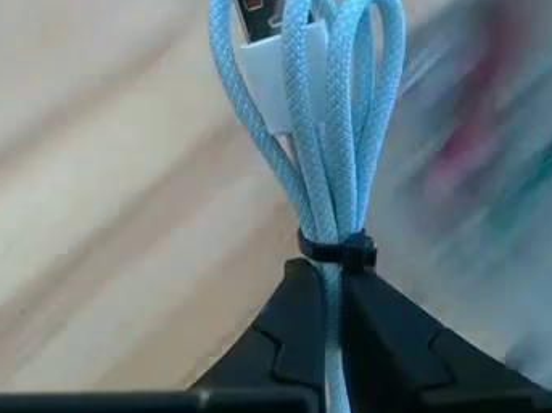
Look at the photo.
### What depth does the camera see the spot at pixel 102,92 at? Reply in plain English.
Somewhere near 210 mm.

### Say how far the spot at pixel 350,238 is from the spot at pixel 102,92. Reply in plain English.
My estimate is 150 mm.

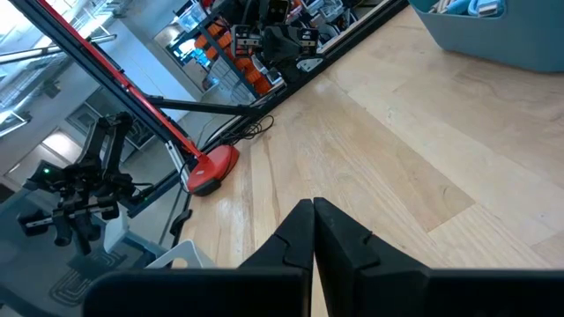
### What depth does the camera see the spot at pixel 359,251 at? Reply in plain English.
Somewhere near 65 mm.

### Say how far the spot at pixel 359,251 is from the spot at pixel 524,74. Reply in plain English.
My estimate is 311 mm.

